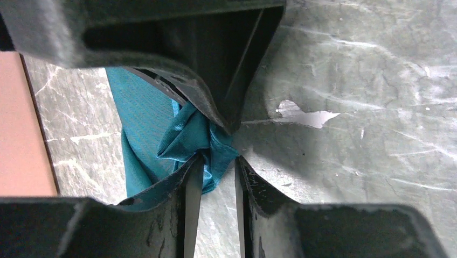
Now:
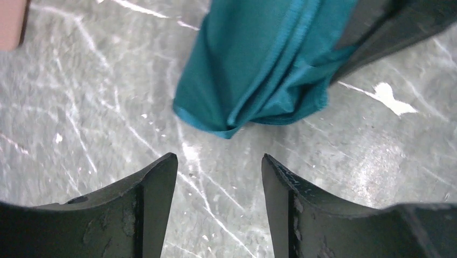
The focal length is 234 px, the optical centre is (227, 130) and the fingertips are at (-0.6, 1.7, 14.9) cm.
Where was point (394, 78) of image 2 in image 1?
[289, 90]
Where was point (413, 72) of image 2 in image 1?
[303, 73]
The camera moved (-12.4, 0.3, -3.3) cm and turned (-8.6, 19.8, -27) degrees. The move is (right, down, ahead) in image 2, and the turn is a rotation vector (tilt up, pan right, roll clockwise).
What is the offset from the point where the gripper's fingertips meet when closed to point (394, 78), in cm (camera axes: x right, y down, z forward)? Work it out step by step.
Same point in image 1: (289, 90)
Lens distortion: small
Without the rotation = (289, 90) rotated by (8.6, -19.8, 27) degrees = (229, 70)
Parallax in x = 229 − 394 = -165 px
Pixels from centre = 229 − 227 = 2 px
Depth = (focal length × move right − pixels from centre × move ahead) ÷ parallax = (234 × (-12.4) − 2 × (-3.3)) ÷ (-165) = (-2901.6 − (-6.6)) ÷ (-165) = -2895 ÷ (-165) = 17.5 cm
Right of the camera ≈ 12.6 cm
Down from the camera ≈ -4.0 cm
From the fingertips = (right, down, depth) − fingertips = (12.6, -4.0, 17.5) − (-0.6, 1.7, 14.9) = (13.2, -5.7, 2.6) cm
Between the fingers? no
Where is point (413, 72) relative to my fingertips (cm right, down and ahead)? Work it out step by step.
Same point in image 1: (303, 73)
Lens distortion: small
Without the rotation = (303, 73) rotated by (8.6, -19.8, 27) degrees = (248, 62)
Parallax in x = 248 − 413 = -165 px
Pixels from centre = 248 − 227 = 21 px
Depth = (focal length × move right − pixels from centre × move ahead) ÷ parallax = (234 × (-12.4) − 21 × (-3.3)) ÷ (-165) = (-2901.6 − (-69.3)) ÷ (-165) = -2832.3 ÷ (-165) = 17.2 cm
Right of the camera ≈ 13.9 cm
Down from the camera ≈ -4.4 cm
From the fingertips = (right, down, depth) − fingertips = (13.9, -4.4, 17.2) − (-0.6, 1.7, 14.9) = (14.5, -6.1, 2.3) cm
Between the fingers? no
